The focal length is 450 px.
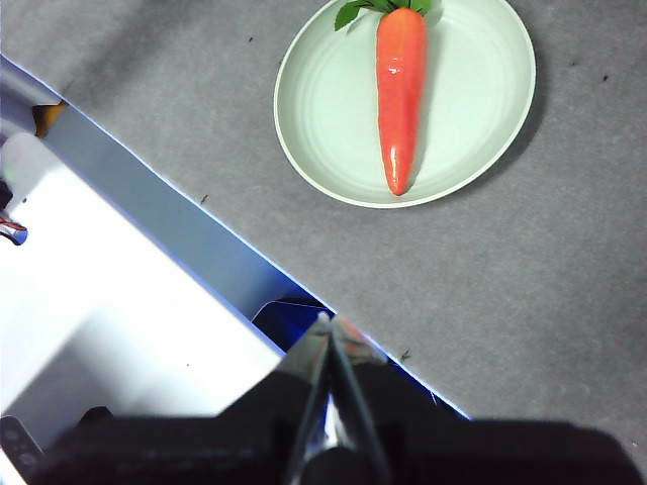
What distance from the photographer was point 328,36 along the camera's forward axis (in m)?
0.393

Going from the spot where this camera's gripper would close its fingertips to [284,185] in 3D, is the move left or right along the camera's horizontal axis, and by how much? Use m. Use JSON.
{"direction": "left", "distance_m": 0.040}

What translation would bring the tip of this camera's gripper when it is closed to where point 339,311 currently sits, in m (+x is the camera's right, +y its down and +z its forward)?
(0.006, 0.028, 0.213)

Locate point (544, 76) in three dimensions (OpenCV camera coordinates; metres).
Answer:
(0.159, -0.124, 0.343)

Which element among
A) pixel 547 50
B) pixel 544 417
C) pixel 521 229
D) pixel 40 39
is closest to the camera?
pixel 544 417

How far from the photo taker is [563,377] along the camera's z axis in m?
0.296

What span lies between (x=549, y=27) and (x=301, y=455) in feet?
1.241

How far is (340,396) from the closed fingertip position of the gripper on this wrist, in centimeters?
3.0

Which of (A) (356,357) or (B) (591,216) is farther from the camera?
(B) (591,216)

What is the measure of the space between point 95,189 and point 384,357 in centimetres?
36.2

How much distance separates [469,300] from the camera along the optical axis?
0.322m

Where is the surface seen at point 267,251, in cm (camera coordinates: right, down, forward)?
(-5.3, 0.8, 37.4)

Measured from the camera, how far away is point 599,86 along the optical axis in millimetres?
329

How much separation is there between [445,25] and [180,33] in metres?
0.256

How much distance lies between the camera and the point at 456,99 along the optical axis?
354 millimetres

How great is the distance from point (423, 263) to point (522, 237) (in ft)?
0.231

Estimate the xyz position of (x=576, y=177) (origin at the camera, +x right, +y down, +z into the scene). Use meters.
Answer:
(0.171, -0.045, 0.320)

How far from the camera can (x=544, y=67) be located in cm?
34.5

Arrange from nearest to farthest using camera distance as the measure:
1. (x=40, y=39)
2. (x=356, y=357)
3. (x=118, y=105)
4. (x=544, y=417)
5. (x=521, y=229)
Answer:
(x=356, y=357) < (x=544, y=417) < (x=521, y=229) < (x=118, y=105) < (x=40, y=39)

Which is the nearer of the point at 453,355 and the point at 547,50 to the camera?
the point at 453,355

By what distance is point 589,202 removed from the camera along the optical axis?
0.314 m

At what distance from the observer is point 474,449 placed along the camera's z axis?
0.177ft

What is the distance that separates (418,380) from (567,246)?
0.138 m

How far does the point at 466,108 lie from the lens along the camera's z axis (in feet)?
1.149

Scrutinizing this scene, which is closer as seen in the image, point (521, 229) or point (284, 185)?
point (521, 229)

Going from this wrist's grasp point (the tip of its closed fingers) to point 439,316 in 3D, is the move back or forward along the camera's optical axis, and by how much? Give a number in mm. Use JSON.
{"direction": "forward", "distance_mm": 192}

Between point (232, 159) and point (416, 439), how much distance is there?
14.72 inches
